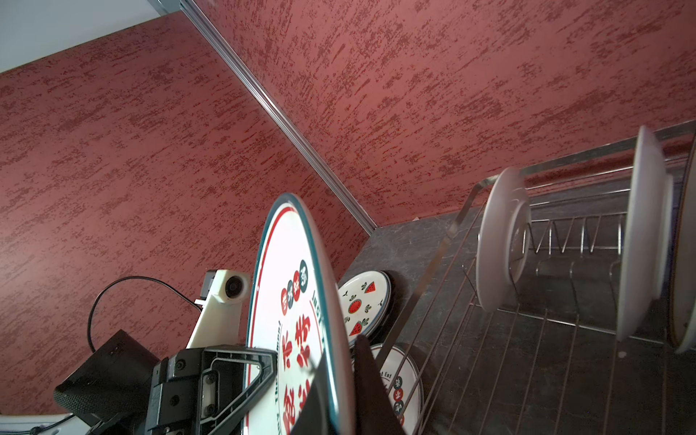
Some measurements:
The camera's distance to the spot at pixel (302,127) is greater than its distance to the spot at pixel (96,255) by 26.0 cm.
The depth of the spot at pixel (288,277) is 16.5 cm.
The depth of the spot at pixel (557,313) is 31.1 cm.
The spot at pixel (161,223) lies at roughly 65.7 cm from the camera.
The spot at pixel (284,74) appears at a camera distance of 72.8 cm.
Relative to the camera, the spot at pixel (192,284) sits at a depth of 66.9 cm.
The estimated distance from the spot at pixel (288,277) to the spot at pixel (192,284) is 64.6 cm.
